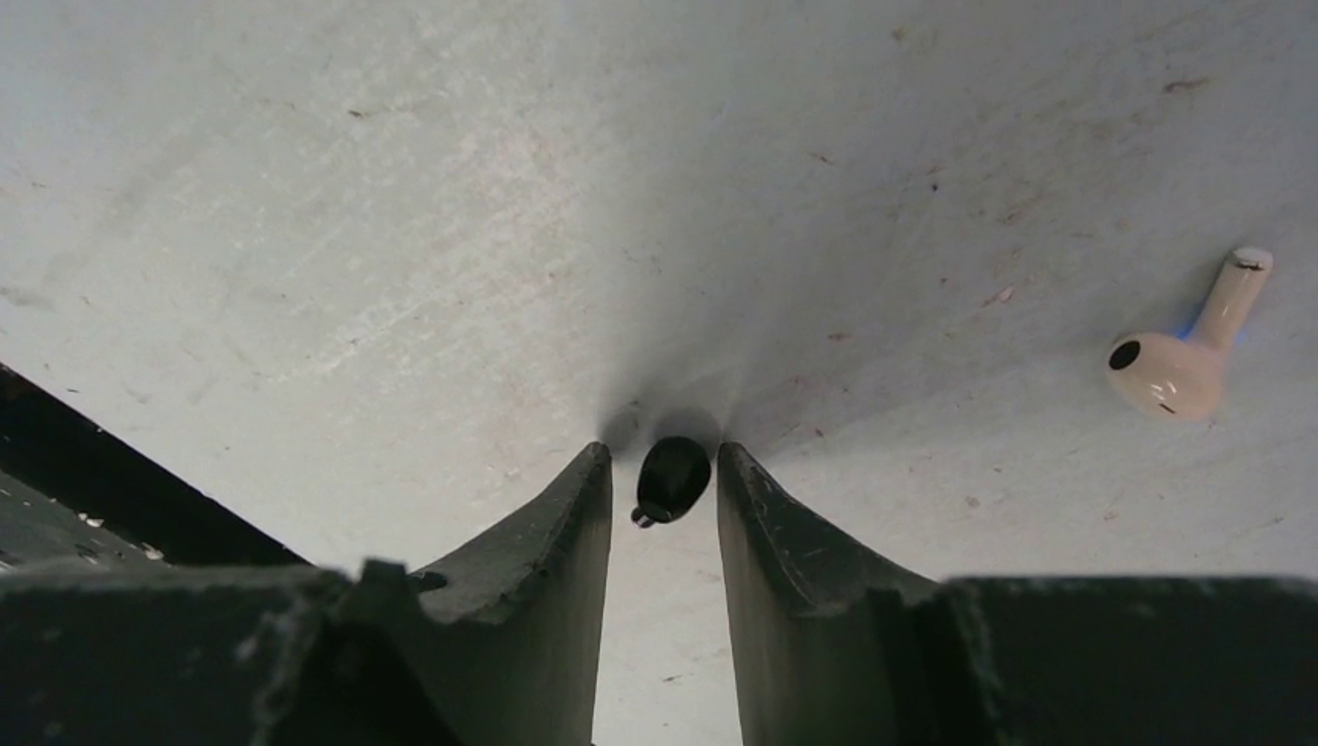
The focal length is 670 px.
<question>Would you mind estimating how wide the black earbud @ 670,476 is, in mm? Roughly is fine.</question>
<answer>Approximately 15 mm</answer>
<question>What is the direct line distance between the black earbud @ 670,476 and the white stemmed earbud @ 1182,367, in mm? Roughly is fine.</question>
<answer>Approximately 96 mm</answer>
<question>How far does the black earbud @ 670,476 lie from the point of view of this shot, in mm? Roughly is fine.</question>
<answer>Approximately 143 mm</answer>
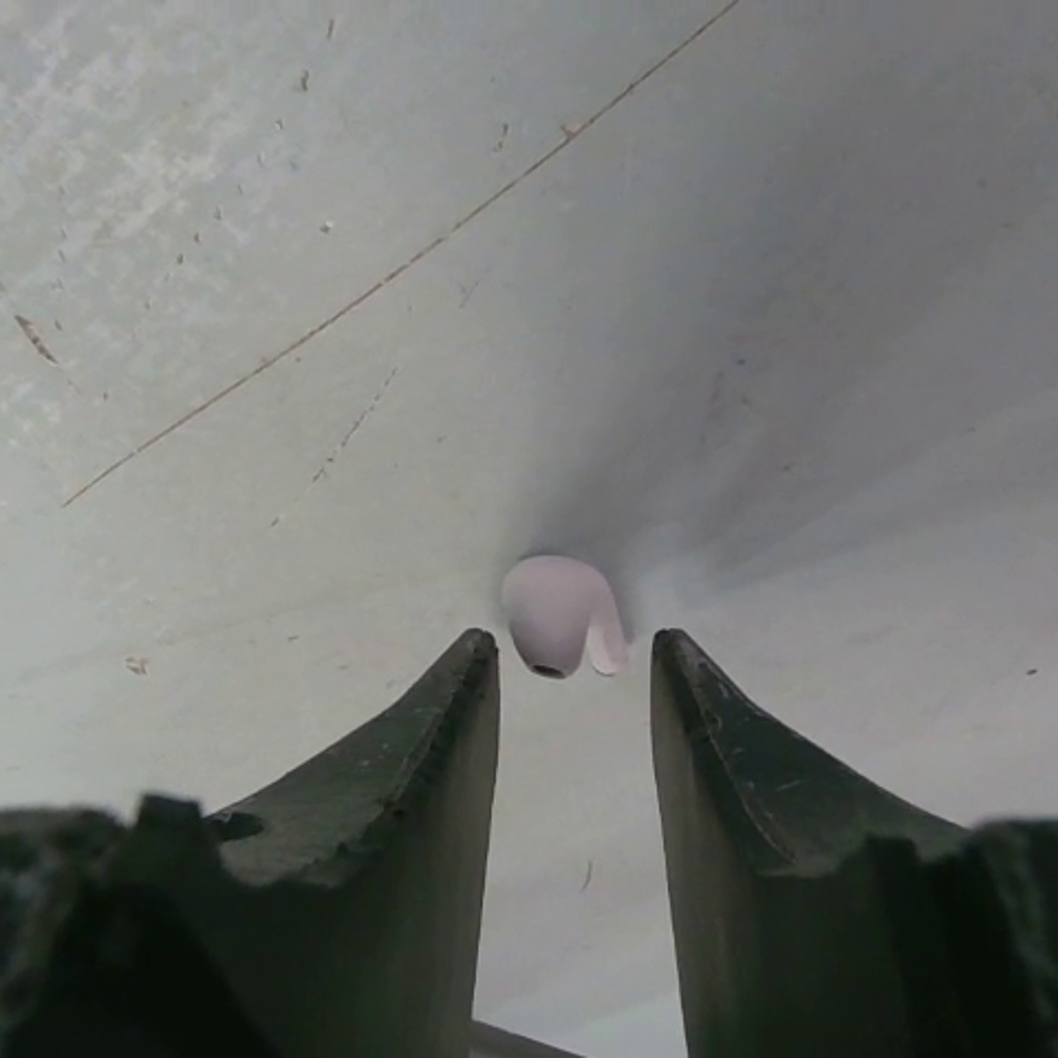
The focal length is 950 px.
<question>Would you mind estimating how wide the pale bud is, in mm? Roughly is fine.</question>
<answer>Approximately 18 mm</answer>
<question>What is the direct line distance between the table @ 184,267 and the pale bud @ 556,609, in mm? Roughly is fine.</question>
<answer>Approximately 72 mm</answer>
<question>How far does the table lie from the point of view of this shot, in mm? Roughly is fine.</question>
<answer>Approximately 107 mm</answer>
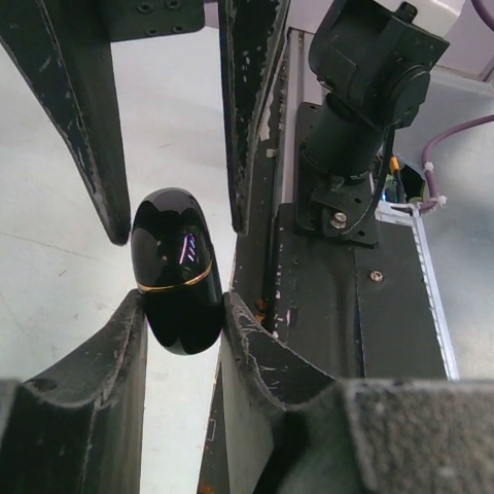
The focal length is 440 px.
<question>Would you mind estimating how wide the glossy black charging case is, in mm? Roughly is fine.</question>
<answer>Approximately 22 mm</answer>
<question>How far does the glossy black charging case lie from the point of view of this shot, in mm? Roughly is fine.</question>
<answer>Approximately 116 mm</answer>
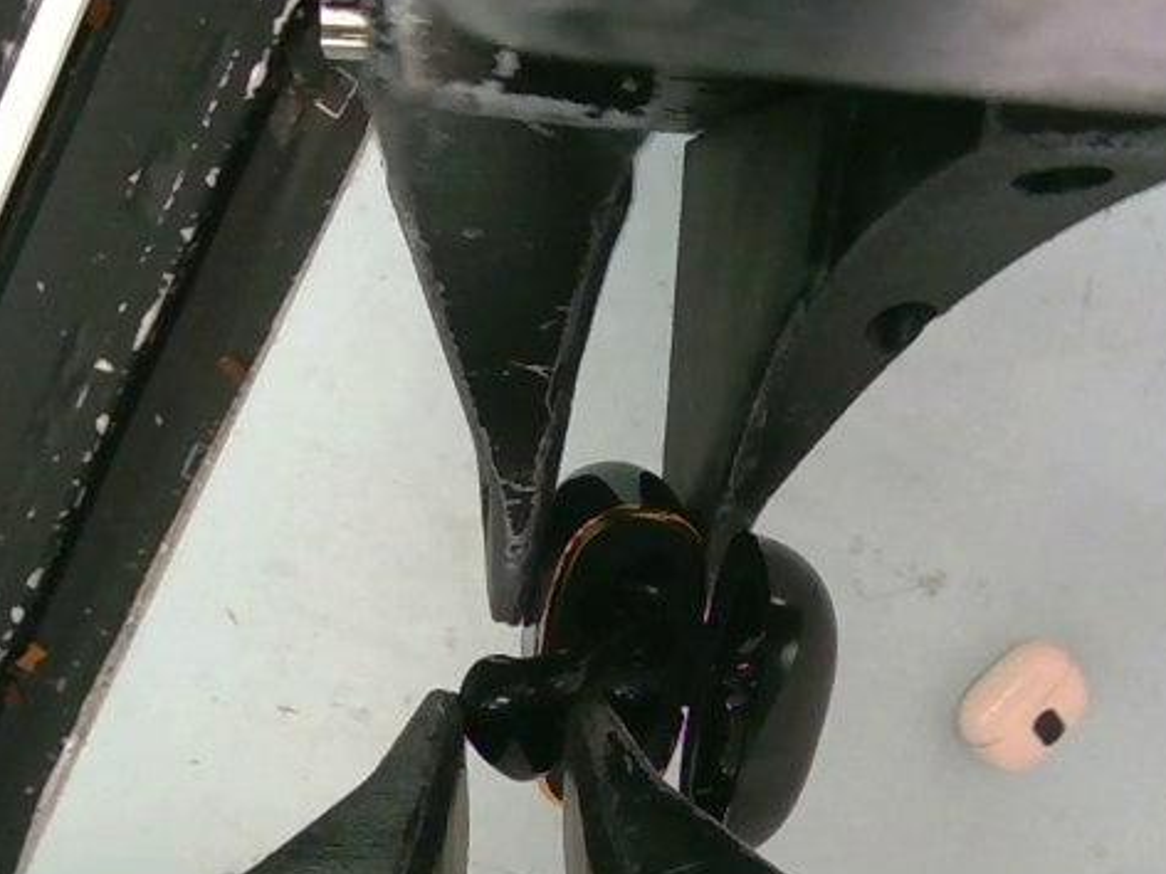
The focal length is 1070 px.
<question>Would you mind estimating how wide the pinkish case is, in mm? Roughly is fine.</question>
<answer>Approximately 53 mm</answer>
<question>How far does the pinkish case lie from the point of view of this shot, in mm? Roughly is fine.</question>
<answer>Approximately 425 mm</answer>
